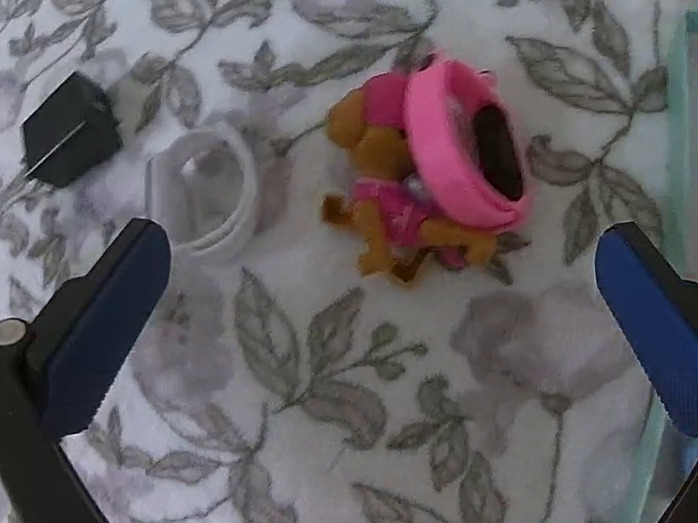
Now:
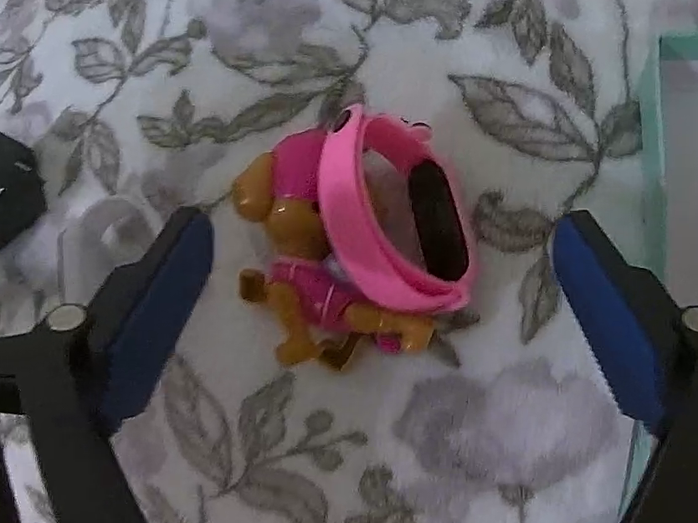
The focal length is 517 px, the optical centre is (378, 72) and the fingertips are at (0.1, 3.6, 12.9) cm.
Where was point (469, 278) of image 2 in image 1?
[524, 203]
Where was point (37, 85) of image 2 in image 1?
[110, 34]
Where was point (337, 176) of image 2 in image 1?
[425, 108]
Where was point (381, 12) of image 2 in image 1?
out of view
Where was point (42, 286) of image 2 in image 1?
[112, 217]
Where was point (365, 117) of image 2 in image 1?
[446, 61]
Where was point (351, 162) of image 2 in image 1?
[438, 96]
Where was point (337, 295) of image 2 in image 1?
[416, 211]
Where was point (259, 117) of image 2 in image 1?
[337, 65]
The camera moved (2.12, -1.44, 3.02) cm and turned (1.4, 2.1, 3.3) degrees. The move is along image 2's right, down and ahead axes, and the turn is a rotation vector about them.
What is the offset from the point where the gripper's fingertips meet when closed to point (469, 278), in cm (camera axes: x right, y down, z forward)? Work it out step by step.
Same point in image 1: (524, 203)
Lens distortion: too large to triangulate
Depth ≈ 14.5 cm
Right of the camera ≈ 2.7 cm
Down from the camera ≈ 6.2 cm
Offset = (right, down, depth) − fingertips = (2.7, 6.2, 14.5) − (0.1, 3.6, 12.9) = (2.6, 2.6, 1.6) cm
Between the fingers? no
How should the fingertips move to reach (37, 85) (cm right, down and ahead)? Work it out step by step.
Same point in image 1: (110, 34)
Lens distortion: too large to triangulate
Depth ≈ 24.9 cm
Right of the camera ≈ -19.6 cm
Down from the camera ≈ 0.8 cm
Offset = (right, down, depth) − fingertips = (-19.6, 0.8, 24.9) − (0.1, 3.6, 12.9) = (-19.7, -2.8, 12.0) cm
Between the fingers? no
